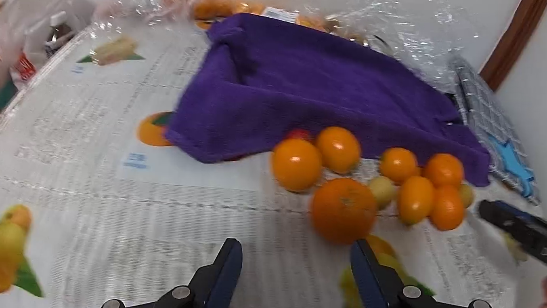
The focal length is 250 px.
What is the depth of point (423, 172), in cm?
22.4
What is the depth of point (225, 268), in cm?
9.2
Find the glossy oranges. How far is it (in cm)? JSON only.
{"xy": [297, 165], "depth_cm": 14.8}
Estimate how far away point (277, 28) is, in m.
0.293
